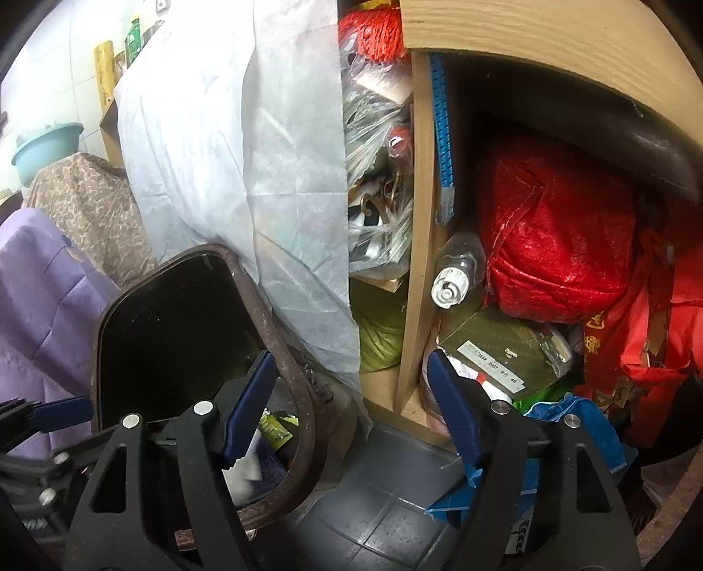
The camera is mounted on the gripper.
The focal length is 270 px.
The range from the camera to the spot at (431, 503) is 46 centimeters.
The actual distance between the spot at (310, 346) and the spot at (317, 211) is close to 15 centimeters.
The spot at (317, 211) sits 21 centimeters from the camera.
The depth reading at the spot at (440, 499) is 46 centimeters.
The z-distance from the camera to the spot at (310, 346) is 29 centimeters.
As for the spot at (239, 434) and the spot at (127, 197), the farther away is the spot at (127, 197).
